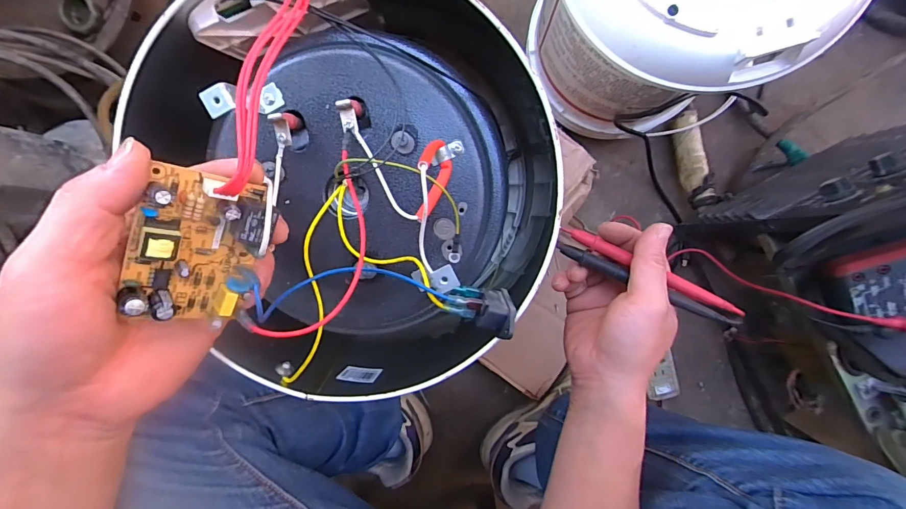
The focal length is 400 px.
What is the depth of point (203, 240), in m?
0.18
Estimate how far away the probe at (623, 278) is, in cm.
30.3
